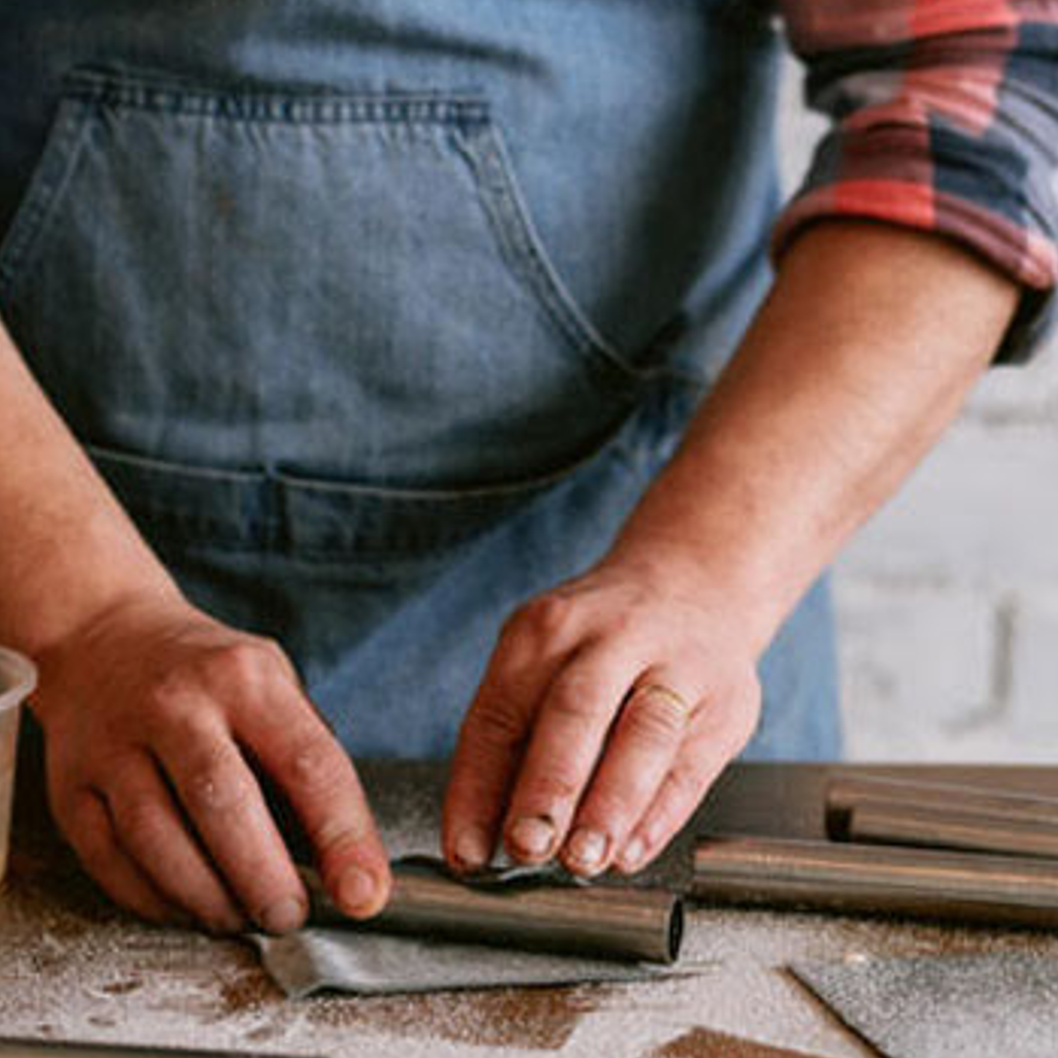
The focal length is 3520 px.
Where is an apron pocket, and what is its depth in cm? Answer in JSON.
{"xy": [298, 289], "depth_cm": 129.9}
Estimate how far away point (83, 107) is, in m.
1.28
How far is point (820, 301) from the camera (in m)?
1.28
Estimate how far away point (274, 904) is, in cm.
109.7
